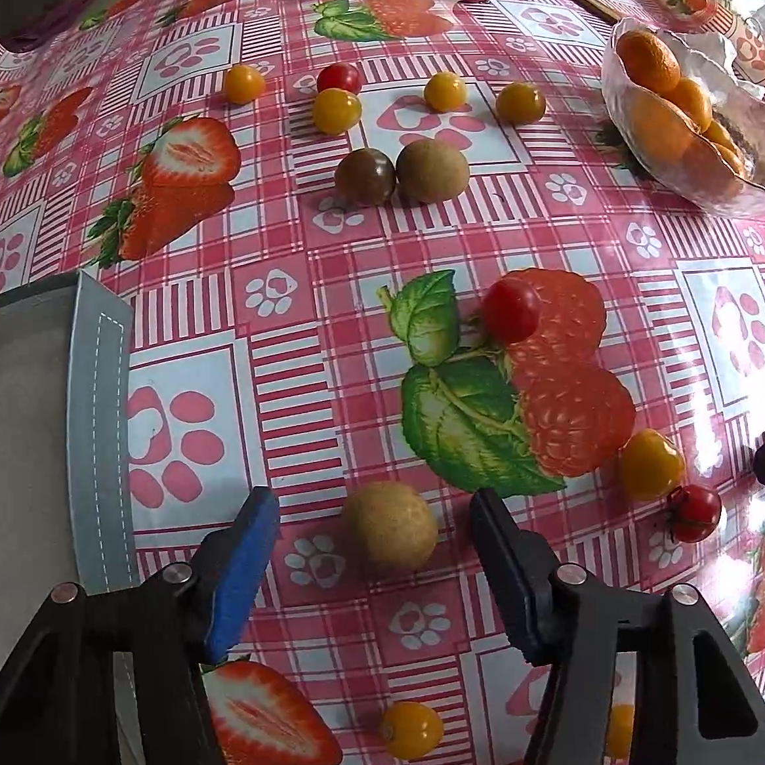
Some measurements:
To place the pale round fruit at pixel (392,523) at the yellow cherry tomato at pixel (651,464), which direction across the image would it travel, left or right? Right
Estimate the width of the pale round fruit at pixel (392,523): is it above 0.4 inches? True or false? True
